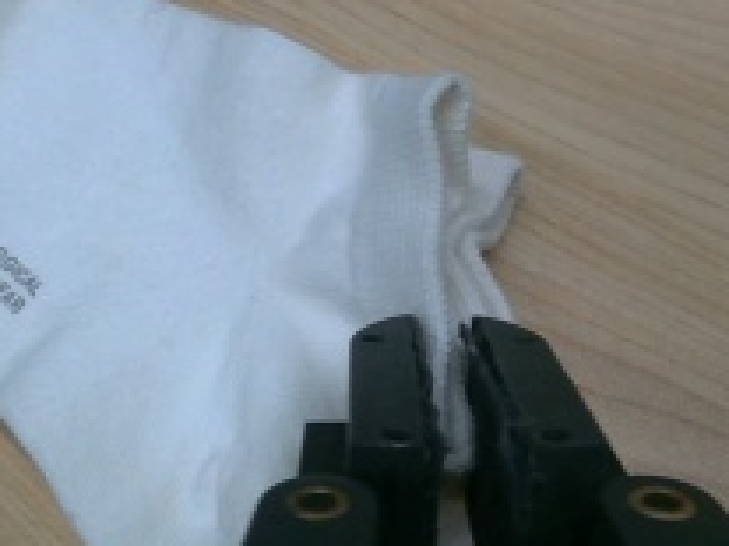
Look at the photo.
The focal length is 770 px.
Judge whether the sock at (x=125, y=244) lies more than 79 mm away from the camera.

Yep

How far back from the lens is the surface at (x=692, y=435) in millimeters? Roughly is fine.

~116 mm

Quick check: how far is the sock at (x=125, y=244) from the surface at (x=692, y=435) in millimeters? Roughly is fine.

~94 mm

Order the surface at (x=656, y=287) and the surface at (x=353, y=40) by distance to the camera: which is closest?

The surface at (x=656, y=287)

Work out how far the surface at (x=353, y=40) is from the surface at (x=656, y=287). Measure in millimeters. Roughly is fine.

~81 mm

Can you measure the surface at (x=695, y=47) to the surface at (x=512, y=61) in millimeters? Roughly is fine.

~36 mm

